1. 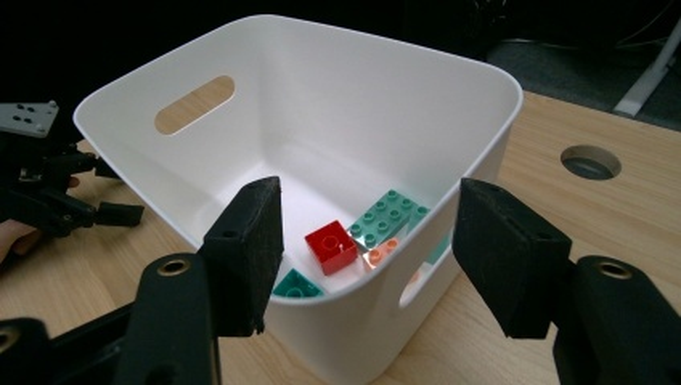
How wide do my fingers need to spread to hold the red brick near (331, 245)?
1.3 inches
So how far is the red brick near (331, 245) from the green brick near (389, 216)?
2.2 inches
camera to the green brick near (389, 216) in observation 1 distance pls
11.8 inches
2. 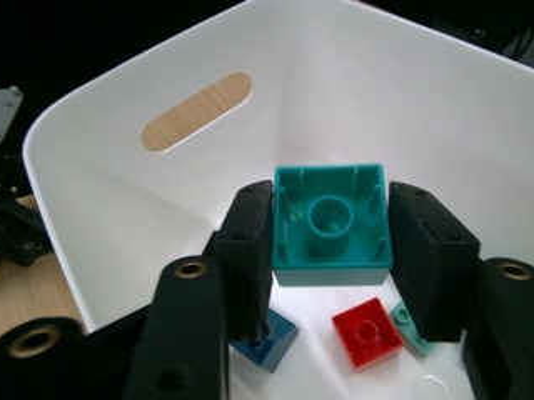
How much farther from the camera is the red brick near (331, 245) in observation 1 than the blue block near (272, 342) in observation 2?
2.9 inches
